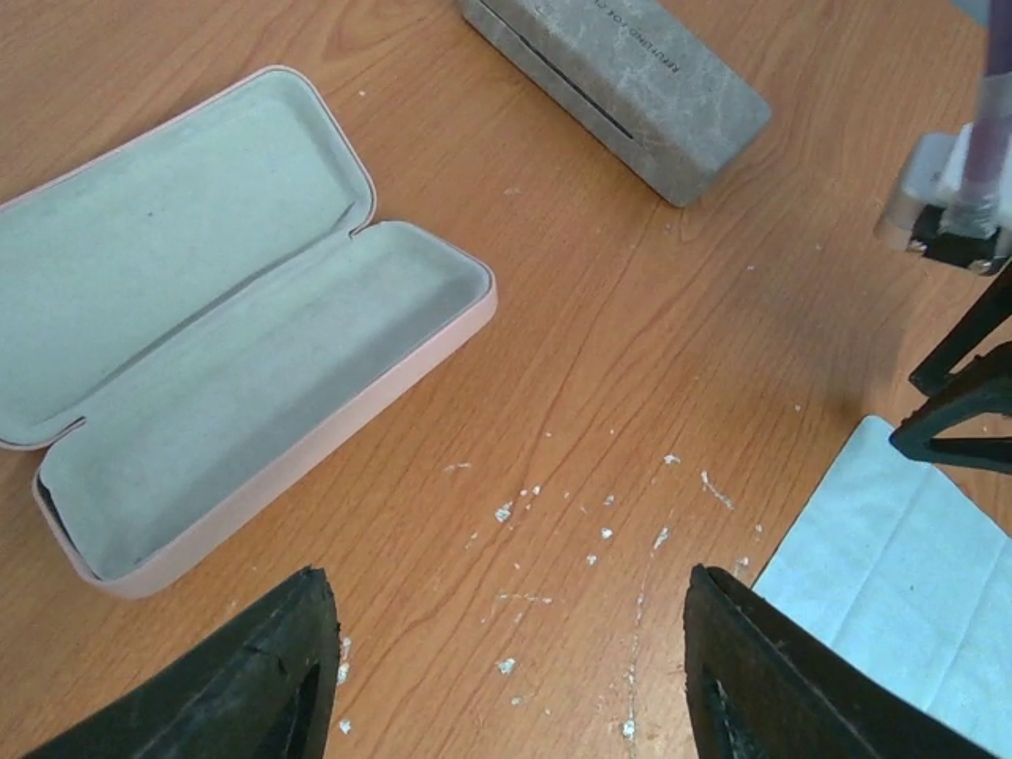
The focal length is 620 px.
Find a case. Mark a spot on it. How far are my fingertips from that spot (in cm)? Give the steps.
Where the fingertips would meet: at (509, 607), depth ~ 9.5 cm
Case: at (212, 317), depth ~ 23.3 cm
Forward = object depth - fingertip depth = 23.3 - 9.5 = 13.8 cm
Right of the fingertips ~ -11.0 cm
Down from the fingertips ~ -5.9 cm
Distance = sqrt(forward**2 + right**2 + down**2) = sqrt(13.8**2 + (-11.0)**2 + (-5.9)**2) = 18.6 cm
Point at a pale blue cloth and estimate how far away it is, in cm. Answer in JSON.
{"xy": [891, 568], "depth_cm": 27.8}
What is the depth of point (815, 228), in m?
0.336
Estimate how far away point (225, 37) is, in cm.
28.8
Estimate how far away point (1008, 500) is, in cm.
30.7
